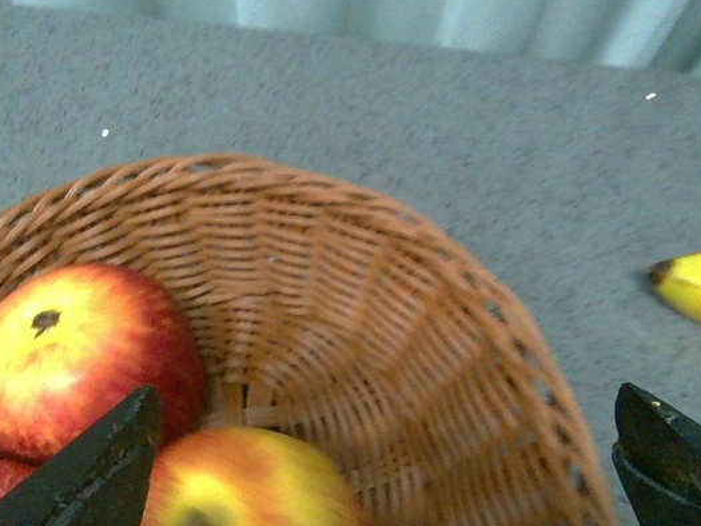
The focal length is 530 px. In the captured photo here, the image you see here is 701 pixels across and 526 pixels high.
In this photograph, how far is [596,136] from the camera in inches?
13.70

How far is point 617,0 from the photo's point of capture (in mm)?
373

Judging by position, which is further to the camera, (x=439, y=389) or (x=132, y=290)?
(x=439, y=389)

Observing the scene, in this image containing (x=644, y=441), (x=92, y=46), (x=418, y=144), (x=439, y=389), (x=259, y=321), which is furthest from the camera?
(x=92, y=46)

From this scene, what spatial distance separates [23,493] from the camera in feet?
0.224

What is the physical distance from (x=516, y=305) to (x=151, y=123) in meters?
0.237

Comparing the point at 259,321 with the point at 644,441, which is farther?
the point at 259,321

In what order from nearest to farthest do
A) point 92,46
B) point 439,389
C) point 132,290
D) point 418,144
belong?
point 132,290, point 439,389, point 418,144, point 92,46

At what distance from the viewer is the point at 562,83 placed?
379mm

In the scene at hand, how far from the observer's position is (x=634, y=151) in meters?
0.344

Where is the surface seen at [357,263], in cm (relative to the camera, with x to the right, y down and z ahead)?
(0.3, 0.0, 21.3)

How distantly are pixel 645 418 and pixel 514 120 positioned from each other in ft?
0.951

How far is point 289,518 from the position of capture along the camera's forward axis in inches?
4.77

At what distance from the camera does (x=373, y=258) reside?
0.686 ft

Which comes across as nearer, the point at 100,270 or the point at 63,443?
the point at 63,443

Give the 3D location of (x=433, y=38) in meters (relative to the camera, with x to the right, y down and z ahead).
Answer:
(0.059, -0.162, 0.390)

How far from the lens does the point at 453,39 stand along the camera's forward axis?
1.263ft

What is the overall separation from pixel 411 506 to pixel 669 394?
140 millimetres

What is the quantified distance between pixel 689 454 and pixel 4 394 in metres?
0.160

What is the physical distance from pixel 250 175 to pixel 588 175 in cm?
21.8

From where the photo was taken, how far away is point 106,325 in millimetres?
154

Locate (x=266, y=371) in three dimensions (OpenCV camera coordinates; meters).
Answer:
(-0.035, 0.046, 0.221)

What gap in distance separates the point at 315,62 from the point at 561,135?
16.8 cm
